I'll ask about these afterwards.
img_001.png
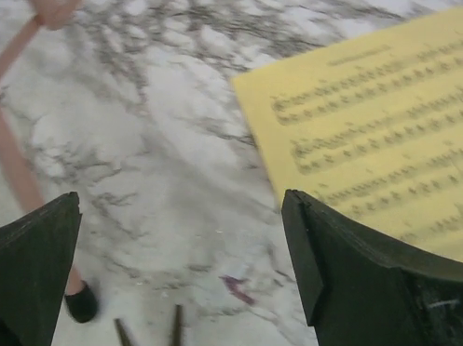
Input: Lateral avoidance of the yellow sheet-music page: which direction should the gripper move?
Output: left
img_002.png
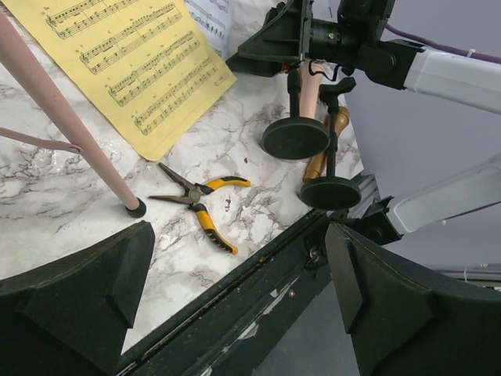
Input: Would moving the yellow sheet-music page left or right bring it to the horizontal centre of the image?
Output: right
